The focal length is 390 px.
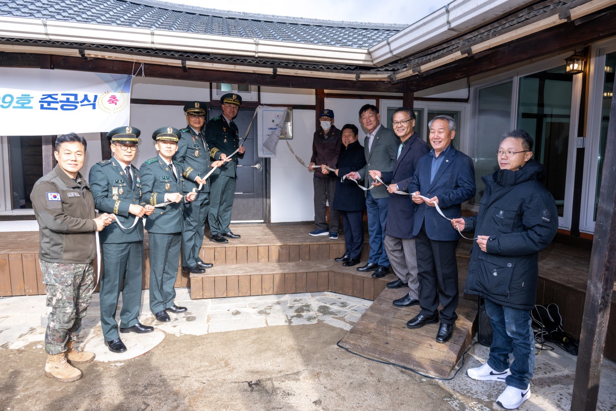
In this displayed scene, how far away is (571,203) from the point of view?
491 centimetres

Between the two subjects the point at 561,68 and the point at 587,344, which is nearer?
the point at 587,344

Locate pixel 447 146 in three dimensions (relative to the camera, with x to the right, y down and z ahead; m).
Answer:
(1.10, -0.46, 3.06)

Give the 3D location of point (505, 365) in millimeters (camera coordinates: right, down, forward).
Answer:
(1407, 1137, 2775)

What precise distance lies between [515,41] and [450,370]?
269cm

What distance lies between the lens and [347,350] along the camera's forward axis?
3.21m

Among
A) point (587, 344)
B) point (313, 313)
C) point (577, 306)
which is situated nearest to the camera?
point (587, 344)

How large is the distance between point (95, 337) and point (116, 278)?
72 centimetres

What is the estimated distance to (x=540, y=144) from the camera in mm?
5508

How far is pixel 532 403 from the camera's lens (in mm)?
2506

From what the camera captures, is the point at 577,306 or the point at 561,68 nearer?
the point at 577,306

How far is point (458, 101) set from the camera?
6.80m

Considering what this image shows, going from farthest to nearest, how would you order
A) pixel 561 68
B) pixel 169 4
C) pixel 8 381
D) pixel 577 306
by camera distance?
pixel 169 4 → pixel 561 68 → pixel 577 306 → pixel 8 381

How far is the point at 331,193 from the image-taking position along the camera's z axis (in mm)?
5477

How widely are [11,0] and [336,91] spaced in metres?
4.33

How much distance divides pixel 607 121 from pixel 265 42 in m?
4.00

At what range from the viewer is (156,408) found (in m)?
2.43

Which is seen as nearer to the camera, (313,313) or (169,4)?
(313,313)

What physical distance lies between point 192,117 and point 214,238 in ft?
5.10

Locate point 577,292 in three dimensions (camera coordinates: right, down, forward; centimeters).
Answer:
(223, 72, 321)

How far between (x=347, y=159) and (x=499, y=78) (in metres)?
3.21

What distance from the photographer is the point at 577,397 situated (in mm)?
2049

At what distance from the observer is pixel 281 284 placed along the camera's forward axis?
459 cm
